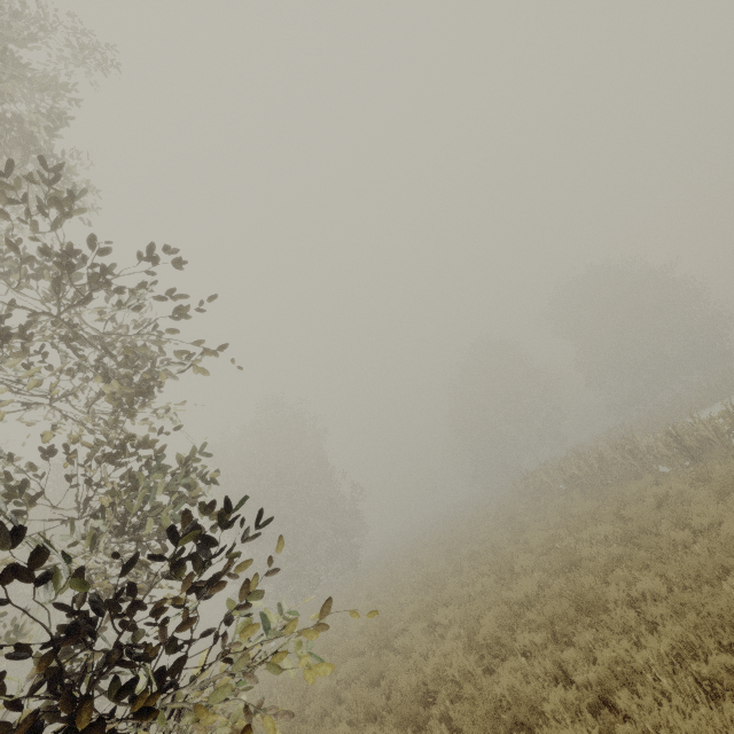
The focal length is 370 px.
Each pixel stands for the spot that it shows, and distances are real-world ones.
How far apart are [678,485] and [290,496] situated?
24517 mm

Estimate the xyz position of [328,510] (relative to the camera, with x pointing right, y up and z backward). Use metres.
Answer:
(-3.15, -11.79, -30.06)

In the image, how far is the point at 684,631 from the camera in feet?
15.4

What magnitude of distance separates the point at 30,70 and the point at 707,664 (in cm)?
1374

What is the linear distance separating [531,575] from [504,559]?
91.5 inches

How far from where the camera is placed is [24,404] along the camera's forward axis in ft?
13.4

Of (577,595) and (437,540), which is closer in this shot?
(577,595)

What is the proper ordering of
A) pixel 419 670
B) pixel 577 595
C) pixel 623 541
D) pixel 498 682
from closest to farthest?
pixel 498 682 → pixel 577 595 → pixel 419 670 → pixel 623 541

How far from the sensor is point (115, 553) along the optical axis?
246 cm

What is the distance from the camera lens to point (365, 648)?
11148 millimetres

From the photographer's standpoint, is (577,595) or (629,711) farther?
(577,595)

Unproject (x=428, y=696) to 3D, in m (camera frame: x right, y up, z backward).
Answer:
(1.23, -6.60, -7.35)

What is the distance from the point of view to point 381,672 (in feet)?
28.1

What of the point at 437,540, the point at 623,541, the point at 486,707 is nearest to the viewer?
the point at 486,707

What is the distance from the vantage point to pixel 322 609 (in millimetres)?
3146

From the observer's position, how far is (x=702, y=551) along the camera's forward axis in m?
6.64

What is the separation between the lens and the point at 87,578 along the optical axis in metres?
4.59

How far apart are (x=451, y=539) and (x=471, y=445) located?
23229mm

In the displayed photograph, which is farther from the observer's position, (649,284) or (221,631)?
(221,631)

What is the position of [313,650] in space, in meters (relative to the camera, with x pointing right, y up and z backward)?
(-1.91, -10.15, -13.12)
